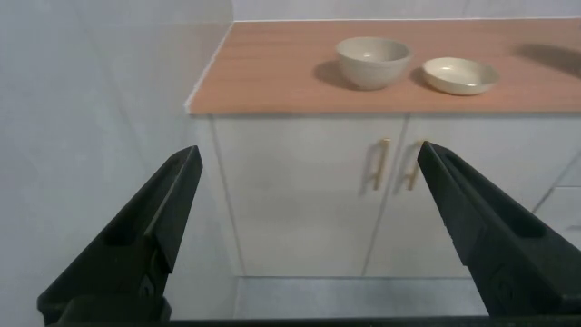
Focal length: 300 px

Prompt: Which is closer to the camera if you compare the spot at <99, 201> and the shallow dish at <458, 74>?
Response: the spot at <99, 201>

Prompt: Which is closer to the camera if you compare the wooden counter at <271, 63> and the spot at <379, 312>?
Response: the wooden counter at <271, 63>

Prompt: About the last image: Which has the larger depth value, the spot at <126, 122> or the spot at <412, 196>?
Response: the spot at <412, 196>

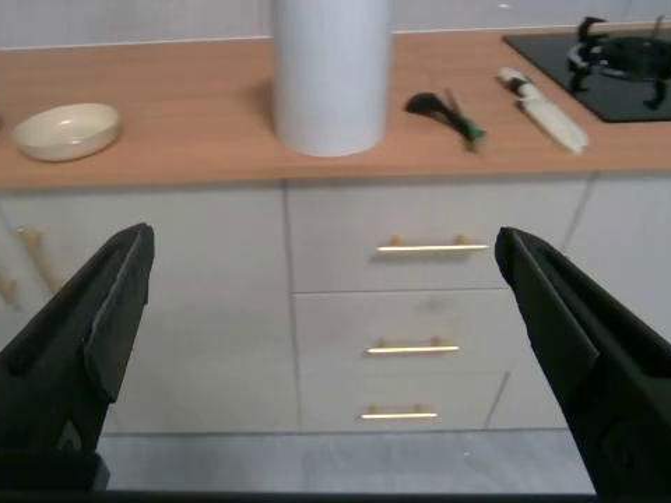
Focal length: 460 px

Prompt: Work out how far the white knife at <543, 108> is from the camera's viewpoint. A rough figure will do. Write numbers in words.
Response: sixty-five centimetres

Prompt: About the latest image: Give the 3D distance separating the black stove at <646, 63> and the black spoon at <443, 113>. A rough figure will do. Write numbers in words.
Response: forty centimetres

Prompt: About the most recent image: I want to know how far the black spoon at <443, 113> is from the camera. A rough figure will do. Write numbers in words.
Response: sixty-three centimetres

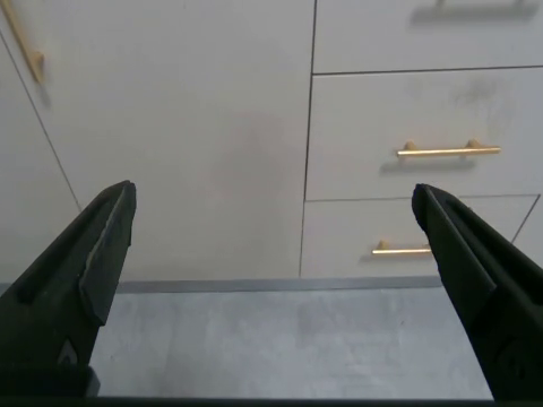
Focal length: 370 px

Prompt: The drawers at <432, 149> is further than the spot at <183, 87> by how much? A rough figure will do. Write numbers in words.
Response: eight centimetres

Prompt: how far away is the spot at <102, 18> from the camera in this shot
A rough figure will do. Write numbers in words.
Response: forty-three centimetres

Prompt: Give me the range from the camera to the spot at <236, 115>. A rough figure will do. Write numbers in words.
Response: fifty-one centimetres

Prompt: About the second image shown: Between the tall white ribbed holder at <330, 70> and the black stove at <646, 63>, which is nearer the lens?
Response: the tall white ribbed holder

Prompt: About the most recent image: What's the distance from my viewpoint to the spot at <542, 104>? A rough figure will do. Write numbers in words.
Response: fifty-three centimetres

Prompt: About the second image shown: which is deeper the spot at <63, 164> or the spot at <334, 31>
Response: the spot at <63, 164>

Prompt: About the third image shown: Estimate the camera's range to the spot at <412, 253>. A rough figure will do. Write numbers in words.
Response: sixty-nine centimetres

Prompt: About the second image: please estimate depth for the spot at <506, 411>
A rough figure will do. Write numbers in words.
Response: ninety-seven centimetres

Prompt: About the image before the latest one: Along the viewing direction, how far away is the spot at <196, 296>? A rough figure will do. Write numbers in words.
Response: sixty-nine centimetres

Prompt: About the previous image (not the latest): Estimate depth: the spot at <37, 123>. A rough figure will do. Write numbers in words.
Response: fifty-nine centimetres

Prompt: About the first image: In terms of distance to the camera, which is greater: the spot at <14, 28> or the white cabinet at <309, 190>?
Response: the white cabinet at <309, 190>

